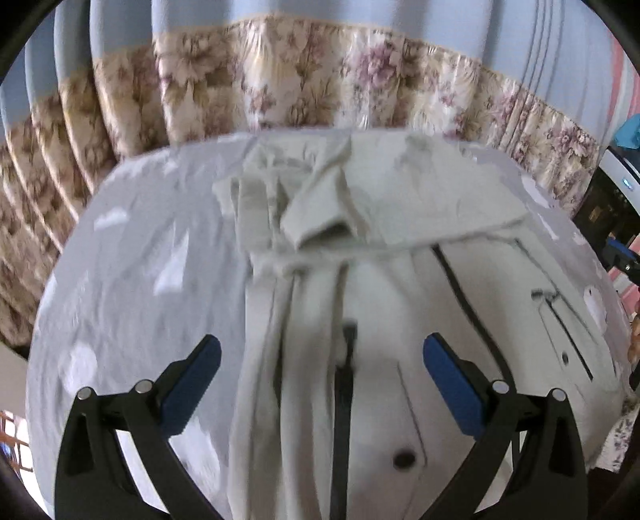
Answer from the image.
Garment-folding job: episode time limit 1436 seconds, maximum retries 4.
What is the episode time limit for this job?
1436 seconds
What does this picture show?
An open black gripper with blue pads is above a pale jacket with dark zips, spread on a grey patterned sheet in front of a blue and floral curtain.
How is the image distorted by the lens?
It has a wide-angle, fisheye-like curve.
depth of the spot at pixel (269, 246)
19.8 cm
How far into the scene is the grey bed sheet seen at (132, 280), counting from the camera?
19.9 cm
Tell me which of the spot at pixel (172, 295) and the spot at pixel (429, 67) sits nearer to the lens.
The spot at pixel (172, 295)
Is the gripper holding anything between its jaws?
No, the jaws are open.
